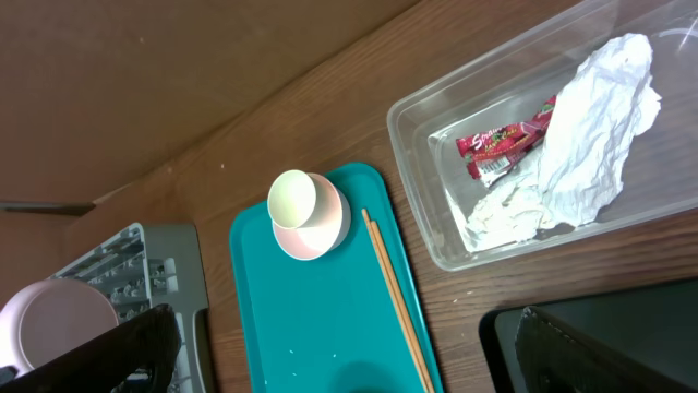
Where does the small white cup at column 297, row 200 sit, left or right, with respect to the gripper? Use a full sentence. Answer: The small white cup at column 297, row 200 lies to the gripper's left.
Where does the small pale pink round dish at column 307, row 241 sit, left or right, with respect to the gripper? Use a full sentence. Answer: The small pale pink round dish at column 307, row 241 lies to the gripper's left.
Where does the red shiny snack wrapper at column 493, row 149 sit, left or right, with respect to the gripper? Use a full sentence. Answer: The red shiny snack wrapper at column 493, row 149 lies to the gripper's right.
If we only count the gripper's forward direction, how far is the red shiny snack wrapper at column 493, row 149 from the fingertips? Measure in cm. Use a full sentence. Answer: Along the gripper's pointing direction, the red shiny snack wrapper at column 493, row 149 lies ahead of the fingertips by 29.5 cm.
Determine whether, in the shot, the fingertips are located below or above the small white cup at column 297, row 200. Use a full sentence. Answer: The fingertips appear below the small white cup at column 297, row 200 in the shot.
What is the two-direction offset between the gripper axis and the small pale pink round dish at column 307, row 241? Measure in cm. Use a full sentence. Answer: To center the small pale pink round dish at column 307, row 241 on the tool axis, the gripper moves 5.6 cm to the left and 19.0 cm down.
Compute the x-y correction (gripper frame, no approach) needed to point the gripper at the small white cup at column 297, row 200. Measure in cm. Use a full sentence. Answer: In the gripper frame, pointing the fingers straight at the small white cup at column 297, row 200 calls for a shift of 6.5 cm to the left and 12.5 cm down.
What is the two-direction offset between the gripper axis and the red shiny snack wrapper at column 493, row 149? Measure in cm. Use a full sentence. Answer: To line the gripper up with the red shiny snack wrapper at column 493, row 149 in its own frame, it should move 15.6 cm to the right and 4.2 cm down.
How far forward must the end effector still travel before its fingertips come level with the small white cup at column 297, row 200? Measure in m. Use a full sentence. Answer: The axial distance from the jaws to the small white cup at column 297, row 200 is 0.339 m.
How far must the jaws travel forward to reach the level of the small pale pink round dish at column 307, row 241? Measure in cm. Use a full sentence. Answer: Moving straight along its axis, the tool tip reaches the level of the small pale pink round dish at column 307, row 241 after 34.5 cm.
